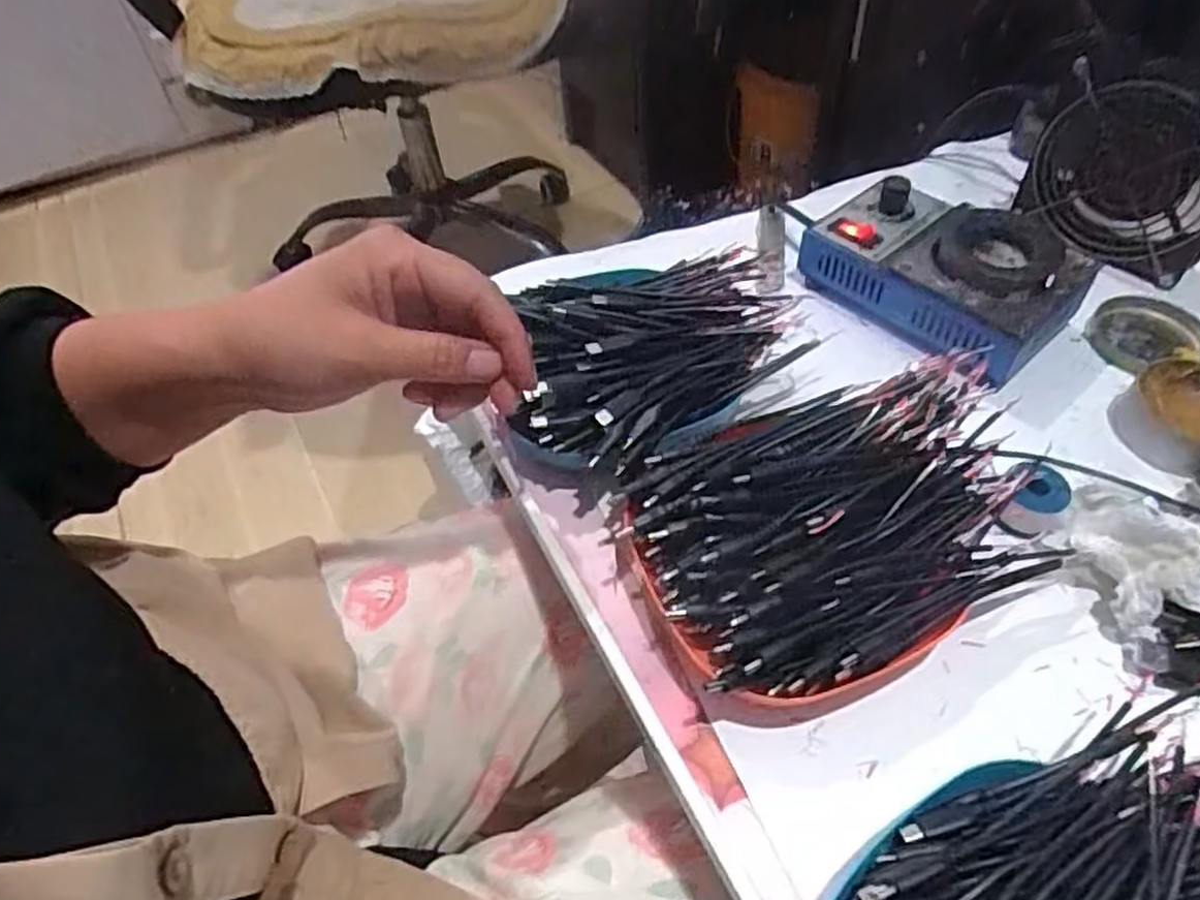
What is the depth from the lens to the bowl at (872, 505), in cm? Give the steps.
Edges: (647, 573), (999, 415)
Physical span across the view ≈ 17.5 cm
Apparent span = sqrt((999 - 647)^2 + (573 - 415)^2) = 386 px
Focal length ≈ 770 px
Depth = focal length * physical span / apparent span = 770 * 17.5 / 386 = 34.9 cm
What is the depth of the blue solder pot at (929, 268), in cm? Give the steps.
Edges: (834, 209), (1065, 327)
Physical span across the view ≈ 16.1 cm
Apparent span = sqrt((1065 - 834)^2 + (327 - 209)^2) = 259 px
Depth = focal length * physical span / apparent span = 770 * 16.1 / 259 = 47.9 cm
